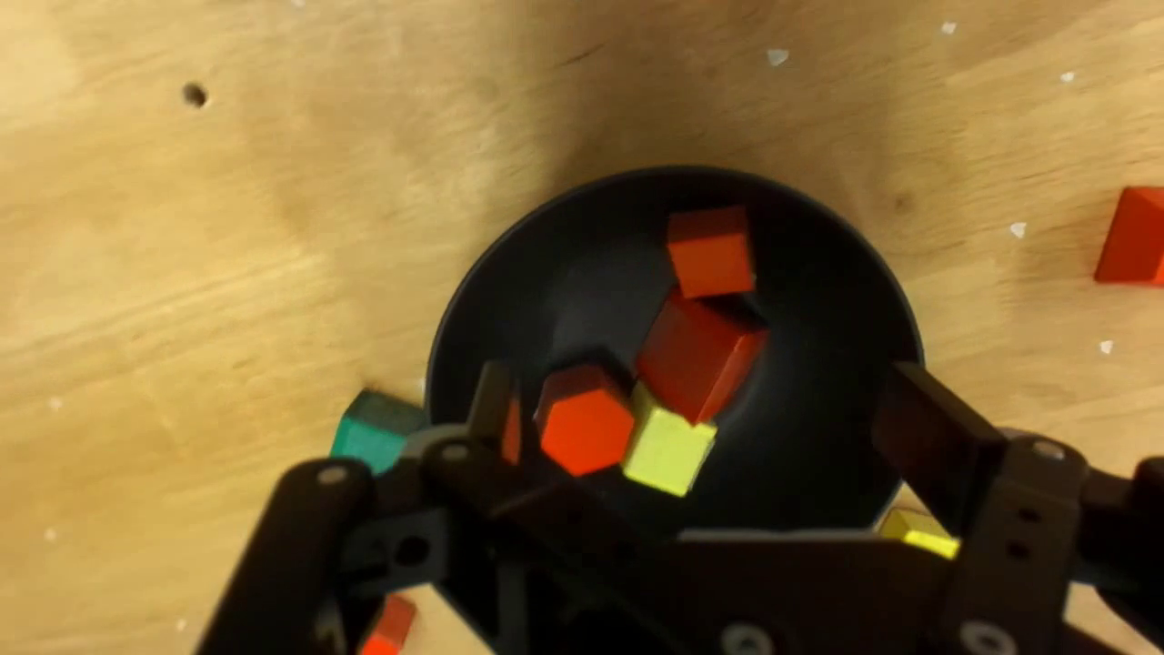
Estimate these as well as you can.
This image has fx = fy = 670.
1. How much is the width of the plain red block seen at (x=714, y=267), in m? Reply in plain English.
The estimated width of the plain red block seen at (x=714, y=267) is 0.03 m.
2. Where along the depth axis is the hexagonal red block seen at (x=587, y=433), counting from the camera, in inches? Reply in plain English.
The hexagonal red block seen at (x=587, y=433) has a depth from the camera of 11 in.
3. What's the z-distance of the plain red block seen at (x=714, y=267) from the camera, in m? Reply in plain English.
The distance between the lens and the plain red block seen at (x=714, y=267) is 0.25 m.
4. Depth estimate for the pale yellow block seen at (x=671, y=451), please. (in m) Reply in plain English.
The pale yellow block seen at (x=671, y=451) lies at roughly 0.27 m from the camera.
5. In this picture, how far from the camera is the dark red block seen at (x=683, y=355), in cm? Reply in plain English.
Relative to the camera, the dark red block seen at (x=683, y=355) sits at a depth of 27 cm.
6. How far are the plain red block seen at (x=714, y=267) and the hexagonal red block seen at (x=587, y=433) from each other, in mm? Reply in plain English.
The 3D distance between the plain red block seen at (x=714, y=267) and the hexagonal red block seen at (x=587, y=433) comes to 83 mm.
